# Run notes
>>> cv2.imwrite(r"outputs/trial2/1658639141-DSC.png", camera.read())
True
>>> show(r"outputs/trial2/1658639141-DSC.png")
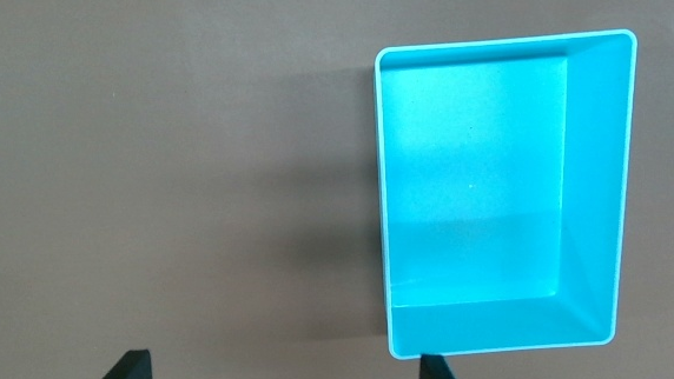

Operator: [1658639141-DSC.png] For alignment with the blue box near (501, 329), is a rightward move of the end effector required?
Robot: Yes
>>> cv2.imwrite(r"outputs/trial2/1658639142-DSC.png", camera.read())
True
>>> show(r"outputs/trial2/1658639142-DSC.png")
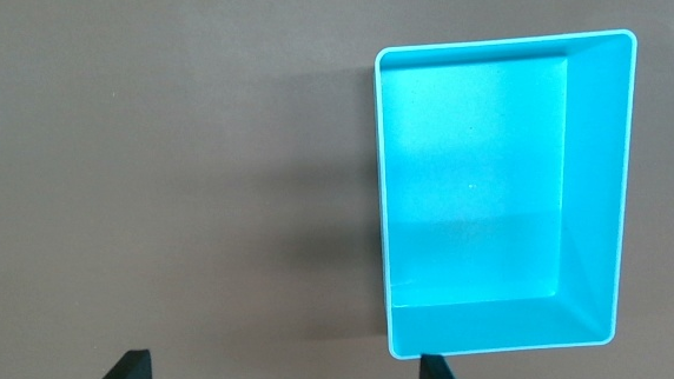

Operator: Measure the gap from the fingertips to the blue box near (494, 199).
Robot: 448 mm
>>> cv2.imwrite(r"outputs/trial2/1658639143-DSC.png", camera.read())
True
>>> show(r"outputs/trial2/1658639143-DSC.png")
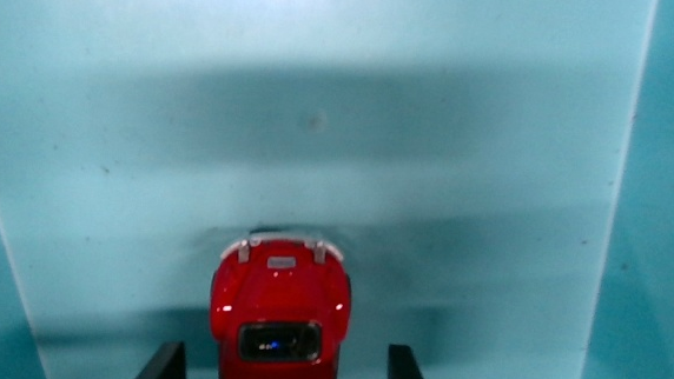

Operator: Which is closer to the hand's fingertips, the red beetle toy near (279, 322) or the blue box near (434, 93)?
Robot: The red beetle toy
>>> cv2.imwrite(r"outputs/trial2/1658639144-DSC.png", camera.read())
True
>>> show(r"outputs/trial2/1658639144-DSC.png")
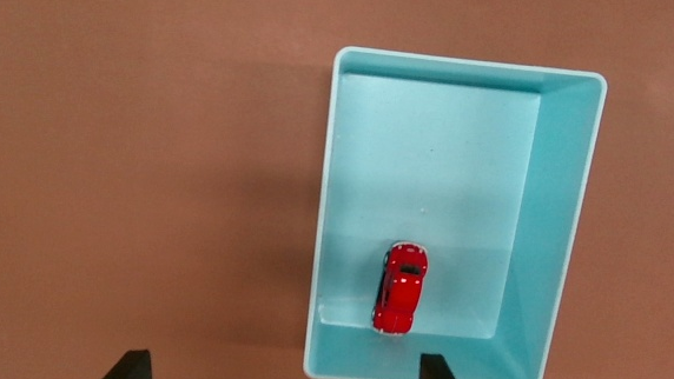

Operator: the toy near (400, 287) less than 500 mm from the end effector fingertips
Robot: Yes
